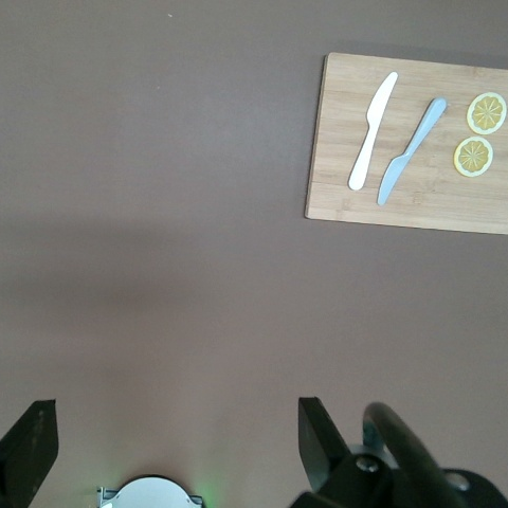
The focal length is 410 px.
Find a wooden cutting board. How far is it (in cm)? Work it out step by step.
Location: (433, 196)
Opposite edges: (417, 226), (433, 63)
Size in the image = √((433 - 417)² + (226 - 63)²) = 164 px
Real size ≈ 23.8 cm
Depth = focal length · real size / size in the image = 410 · 23.8 / 164 = 59.5 cm
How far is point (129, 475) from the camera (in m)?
0.72
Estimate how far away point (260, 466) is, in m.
0.73
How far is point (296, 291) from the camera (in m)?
0.66
